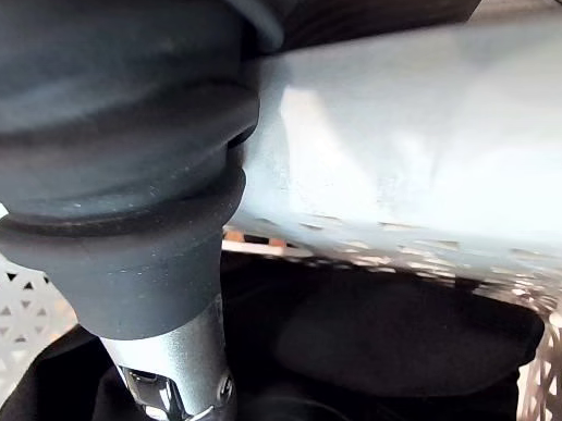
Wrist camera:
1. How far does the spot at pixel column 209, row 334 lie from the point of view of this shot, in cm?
7.6 cm, roughly.
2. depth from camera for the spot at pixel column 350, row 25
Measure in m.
Its depth is about 0.077 m.
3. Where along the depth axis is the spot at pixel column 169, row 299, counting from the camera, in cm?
Somewhere near 6.4 cm.
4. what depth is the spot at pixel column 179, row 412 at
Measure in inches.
3.1 in.
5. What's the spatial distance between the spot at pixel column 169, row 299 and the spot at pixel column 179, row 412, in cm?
Approximately 3.6 cm.
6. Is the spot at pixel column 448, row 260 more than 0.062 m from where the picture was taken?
yes
